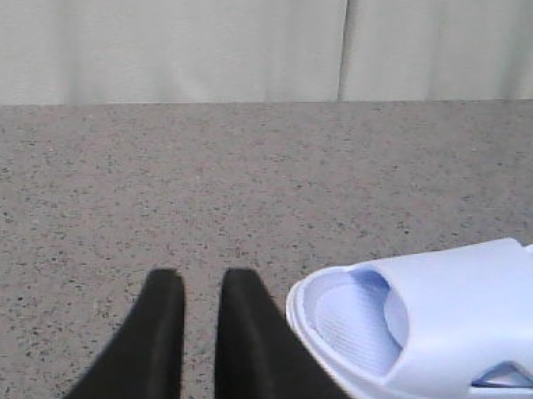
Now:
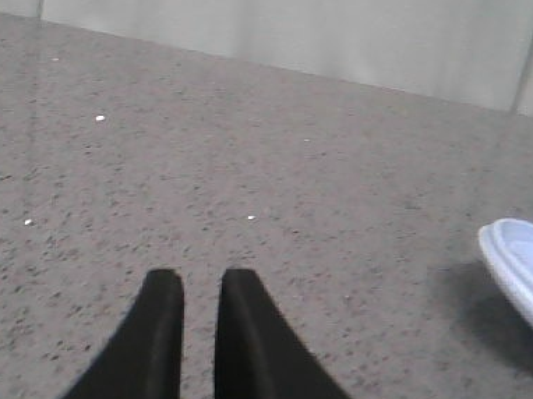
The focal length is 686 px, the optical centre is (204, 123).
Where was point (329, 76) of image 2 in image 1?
[164, 100]
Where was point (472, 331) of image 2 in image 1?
hidden
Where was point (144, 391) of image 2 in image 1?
on the gripper
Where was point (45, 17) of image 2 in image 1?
out of view
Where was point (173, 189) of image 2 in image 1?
out of view
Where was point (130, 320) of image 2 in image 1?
on the gripper
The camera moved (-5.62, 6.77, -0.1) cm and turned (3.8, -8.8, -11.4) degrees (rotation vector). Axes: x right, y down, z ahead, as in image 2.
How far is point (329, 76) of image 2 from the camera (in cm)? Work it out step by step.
Match in image 1: (164, 100)
Lens distortion: small
Without the rotation = (164, 100) rotated by (-3.8, 8.8, 11.4) degrees = (270, 148)
Shift in y = 148 − 76 = 72 px
Pixels from centre = 148 − 123 = 25 px
Depth = (focal length × move down − pixels from centre × move ahead) ÷ shift = (686 × 6.77 − 25 × (-0.1)) ÷ 72 = (4644.22 − (-2.5)) ÷ 72 = 4646.72 ÷ 72 = 64.5 cm
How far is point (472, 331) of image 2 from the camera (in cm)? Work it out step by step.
Match in image 1: hidden, so can't triangulate
Estimated depth ≈ 31.0 cm
